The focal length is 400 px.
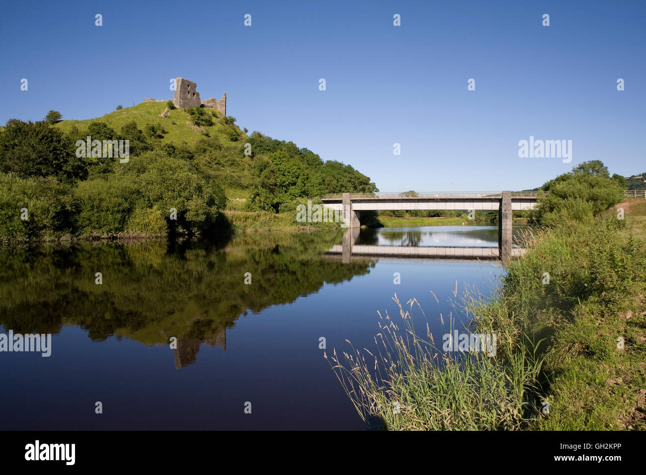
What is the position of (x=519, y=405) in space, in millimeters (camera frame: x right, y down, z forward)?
(3317, 2838, 6758)

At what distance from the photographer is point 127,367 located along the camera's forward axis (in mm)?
10289

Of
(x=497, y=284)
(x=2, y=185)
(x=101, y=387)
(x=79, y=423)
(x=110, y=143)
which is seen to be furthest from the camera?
(x=110, y=143)

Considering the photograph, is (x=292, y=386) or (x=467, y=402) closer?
(x=467, y=402)

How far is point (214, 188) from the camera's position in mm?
72500

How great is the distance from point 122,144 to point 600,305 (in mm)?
84930

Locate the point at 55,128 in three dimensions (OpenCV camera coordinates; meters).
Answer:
(-45.19, -18.37, 67.56)

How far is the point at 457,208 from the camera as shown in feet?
217

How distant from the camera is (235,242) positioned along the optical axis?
4822 centimetres

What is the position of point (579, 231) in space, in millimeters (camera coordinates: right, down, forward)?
(12247, -297, 19094)

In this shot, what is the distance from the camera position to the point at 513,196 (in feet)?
201

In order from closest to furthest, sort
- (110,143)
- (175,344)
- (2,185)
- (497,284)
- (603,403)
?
1. (603,403)
2. (175,344)
3. (497,284)
4. (2,185)
5. (110,143)

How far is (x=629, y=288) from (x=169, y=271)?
77.2 feet

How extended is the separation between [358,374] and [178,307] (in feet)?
33.9

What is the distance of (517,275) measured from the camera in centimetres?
1594

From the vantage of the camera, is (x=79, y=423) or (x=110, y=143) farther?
(x=110, y=143)

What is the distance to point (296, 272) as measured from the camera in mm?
26453

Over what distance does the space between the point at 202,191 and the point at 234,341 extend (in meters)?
45.6

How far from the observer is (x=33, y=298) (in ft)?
58.3

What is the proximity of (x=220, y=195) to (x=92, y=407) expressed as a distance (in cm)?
6669

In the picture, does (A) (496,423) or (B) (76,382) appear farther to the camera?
(B) (76,382)

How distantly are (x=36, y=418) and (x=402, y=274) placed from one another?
71.3 ft

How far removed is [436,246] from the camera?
157 feet
